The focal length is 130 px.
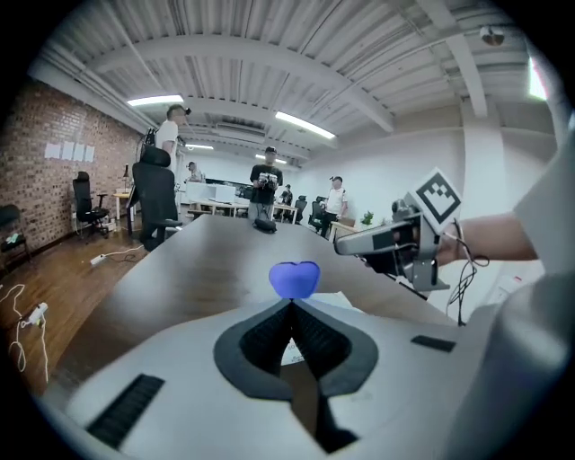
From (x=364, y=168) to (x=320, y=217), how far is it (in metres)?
1.627

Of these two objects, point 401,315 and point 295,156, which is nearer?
point 401,315

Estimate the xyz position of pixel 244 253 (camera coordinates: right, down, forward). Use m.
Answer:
(-0.150, 0.079, 0.442)

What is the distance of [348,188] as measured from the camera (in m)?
3.045

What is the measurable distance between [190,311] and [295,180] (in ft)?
19.034

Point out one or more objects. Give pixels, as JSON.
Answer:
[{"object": "lid", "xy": [295, 278]}]

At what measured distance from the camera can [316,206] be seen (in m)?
3.635

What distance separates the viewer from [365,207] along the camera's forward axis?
259.8 cm

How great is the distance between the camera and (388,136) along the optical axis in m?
1.925

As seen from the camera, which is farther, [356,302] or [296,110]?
[296,110]

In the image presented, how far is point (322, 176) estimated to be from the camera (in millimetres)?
4003

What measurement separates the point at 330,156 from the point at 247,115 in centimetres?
248.2

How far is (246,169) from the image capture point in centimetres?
504.8

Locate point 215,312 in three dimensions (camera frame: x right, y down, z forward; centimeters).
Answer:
(-12.7, 14.0, 19.5)

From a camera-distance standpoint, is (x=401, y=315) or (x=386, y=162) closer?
(x=401, y=315)

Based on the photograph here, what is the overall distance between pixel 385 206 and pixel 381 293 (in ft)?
8.010

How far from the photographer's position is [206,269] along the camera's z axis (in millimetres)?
302

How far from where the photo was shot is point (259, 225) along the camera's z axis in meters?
0.784
